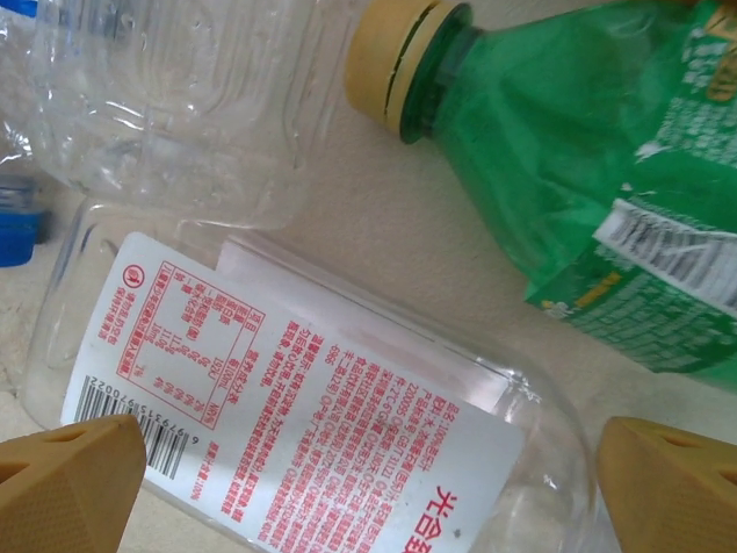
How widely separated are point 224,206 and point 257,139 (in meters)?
0.022

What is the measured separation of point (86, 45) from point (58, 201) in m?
0.051

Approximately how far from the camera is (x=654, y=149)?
0.088 m

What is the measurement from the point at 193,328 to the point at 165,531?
10.8cm

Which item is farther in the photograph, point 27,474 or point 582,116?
point 582,116

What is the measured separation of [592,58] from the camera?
90mm

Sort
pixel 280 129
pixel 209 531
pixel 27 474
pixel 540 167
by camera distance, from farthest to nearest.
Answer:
1. pixel 209 531
2. pixel 280 129
3. pixel 540 167
4. pixel 27 474

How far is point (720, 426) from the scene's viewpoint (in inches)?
4.67

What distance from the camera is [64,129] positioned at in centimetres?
14.7

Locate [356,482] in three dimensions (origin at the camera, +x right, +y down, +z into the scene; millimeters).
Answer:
(-2, 41, 91)

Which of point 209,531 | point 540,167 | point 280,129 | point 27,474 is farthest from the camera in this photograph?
point 209,531

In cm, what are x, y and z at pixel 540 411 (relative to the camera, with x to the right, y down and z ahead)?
(4.8, 3.8, 12.8)

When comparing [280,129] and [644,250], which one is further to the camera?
[280,129]

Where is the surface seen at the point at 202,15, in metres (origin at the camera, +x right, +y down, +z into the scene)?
(-0.049, -0.077, 0.133)

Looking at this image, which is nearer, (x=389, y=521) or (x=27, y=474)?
(x=27, y=474)

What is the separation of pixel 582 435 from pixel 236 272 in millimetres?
102

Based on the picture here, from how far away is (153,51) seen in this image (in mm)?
138

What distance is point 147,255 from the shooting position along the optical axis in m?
0.096

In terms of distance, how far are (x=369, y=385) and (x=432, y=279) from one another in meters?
0.049

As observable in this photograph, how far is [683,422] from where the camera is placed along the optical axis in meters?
0.120

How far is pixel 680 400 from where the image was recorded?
120mm

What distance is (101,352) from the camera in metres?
0.100

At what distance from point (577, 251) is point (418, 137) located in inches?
1.92
